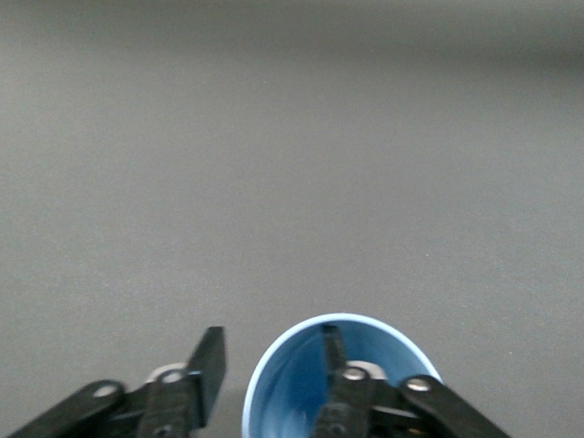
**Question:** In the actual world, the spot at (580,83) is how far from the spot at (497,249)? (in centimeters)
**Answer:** Around 22.0 centimetres.

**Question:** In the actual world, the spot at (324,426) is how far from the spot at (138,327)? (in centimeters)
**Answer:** Around 19.8 centimetres.

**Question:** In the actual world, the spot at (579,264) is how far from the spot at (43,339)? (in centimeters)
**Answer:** Around 39.0 centimetres.

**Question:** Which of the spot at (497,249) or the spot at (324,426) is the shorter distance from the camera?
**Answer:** Closer: the spot at (324,426)

